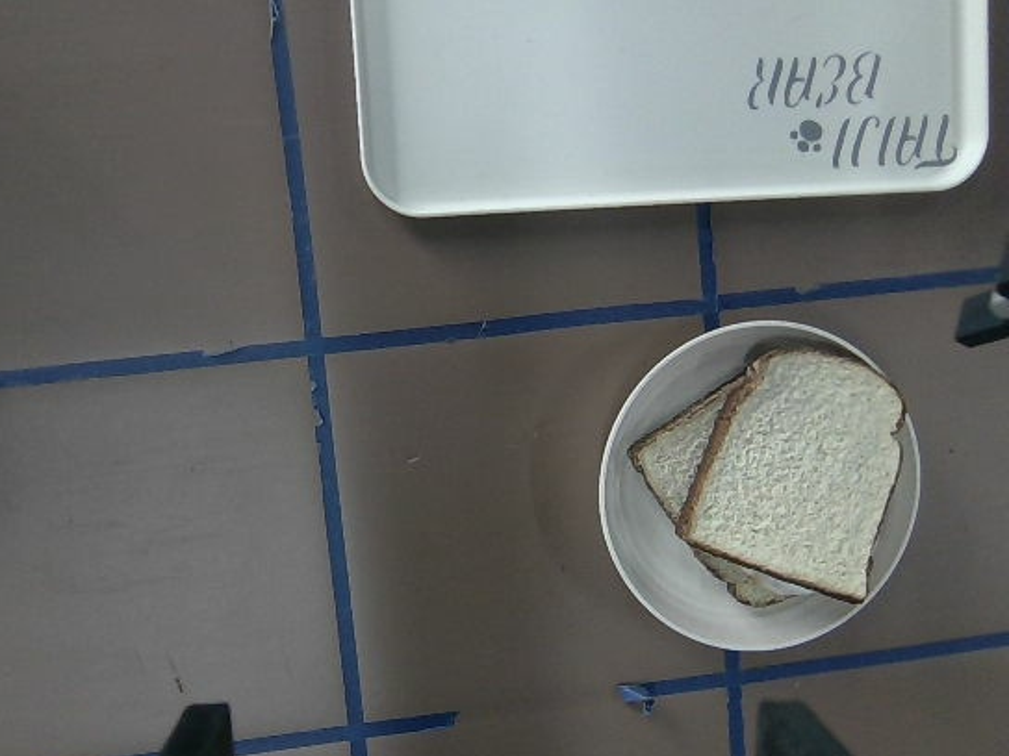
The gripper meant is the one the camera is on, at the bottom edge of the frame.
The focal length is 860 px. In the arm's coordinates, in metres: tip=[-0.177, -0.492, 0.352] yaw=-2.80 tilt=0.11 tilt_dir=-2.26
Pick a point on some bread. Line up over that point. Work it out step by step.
Bread: pixel (792, 486)
Spot straight below the gripper: (390, 479)
Gap right in the picture ≈ 0.236 m
Gap up in the picture ≈ -0.006 m
Picture right, in the arm's axes = (cos(yaw), sin(yaw)) = (cos(-2.80), sin(-2.80)) = (-0.942, -0.335)
Picture up, in the arm's axes = (-sin(yaw), cos(yaw)) = (0.335, -0.942)
Move = gap right * picture right + gap up * picture up = 0.236 * (-0.942, -0.335) + (-0.006) * (0.335, -0.942) = (-0.224, -0.073) m
Target = tip + move = (-0.177, -0.492) + (-0.224, -0.073) = (-0.401, -0.565) m
Distance to move = sqrt((-0.224)^2 + (-0.073)^2) = 0.236 m
Lined up before the move (within 0.02 m)? 0.236 >= 0.02, so no
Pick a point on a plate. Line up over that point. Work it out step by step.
Plate: pixel (661, 571)
Spot straight below the gripper: (390, 479)
Gap right in the picture ≈ 0.166 m
Gap up in the picture ≈ -0.061 m
Picture right, in the arm's axes = (cos(yaw), sin(yaw)) = (cos(-2.80), sin(-2.80)) = (-0.942, -0.335)
Picture up, in the arm's axes = (-sin(yaw), cos(yaw)) = (0.335, -0.942)
Move = gap right * picture right + gap up * picture up = 0.166 * (-0.942, -0.335) + (-0.061) * (0.335, -0.942) = (-0.177, 0.002) m
Target = tip + move = (-0.177, -0.492) + (-0.177, 0.002) = (-0.354, -0.490) m
Distance to move = sqrt((-0.177)^2 + 0.002^2) = 0.177 m
Lined up before the move (within 0.02 m)? 0.177 >= 0.02, so no
